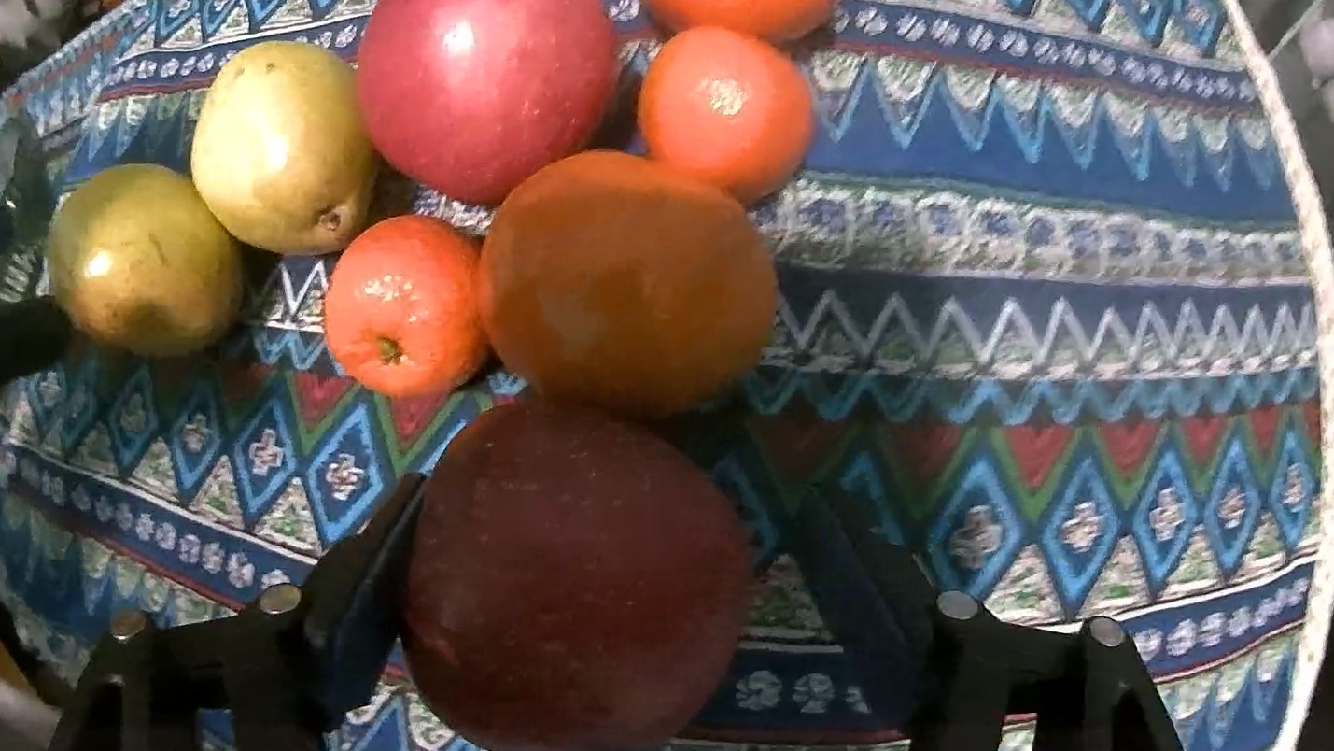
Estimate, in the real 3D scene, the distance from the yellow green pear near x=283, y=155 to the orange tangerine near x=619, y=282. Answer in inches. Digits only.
3.9
